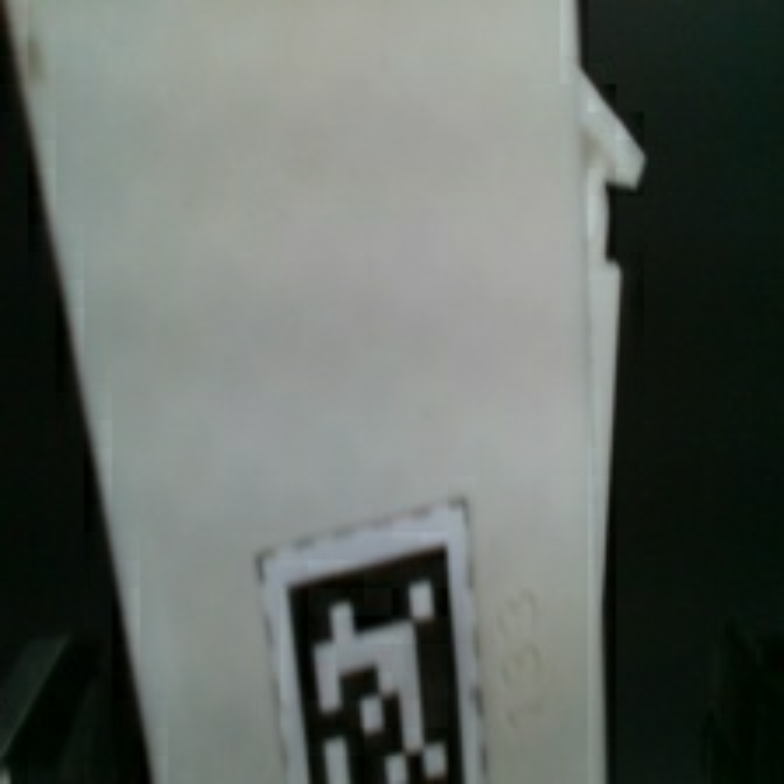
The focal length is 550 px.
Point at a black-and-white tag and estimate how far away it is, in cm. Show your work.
Pixel: (372, 631)
Opposite edges: (276, 660), (474, 642)
Apparent size = √((474 − 276)² + (660 − 642)²) = 199 px
Physical size ≈ 2.4 cm
Distance from the camera = focal length × physical size / apparent size = 550 × 2.4 / 199 = 6.6 cm
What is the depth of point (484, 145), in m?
0.059
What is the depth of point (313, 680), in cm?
6.6
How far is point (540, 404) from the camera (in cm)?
6.3
